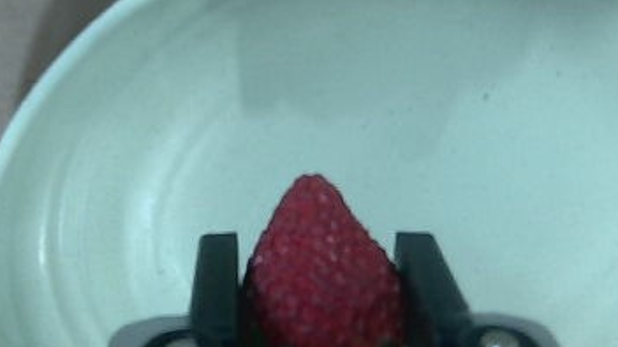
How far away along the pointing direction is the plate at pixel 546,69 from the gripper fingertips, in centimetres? 2.1
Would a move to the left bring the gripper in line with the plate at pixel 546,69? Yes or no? No
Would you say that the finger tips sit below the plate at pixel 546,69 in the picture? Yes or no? Yes
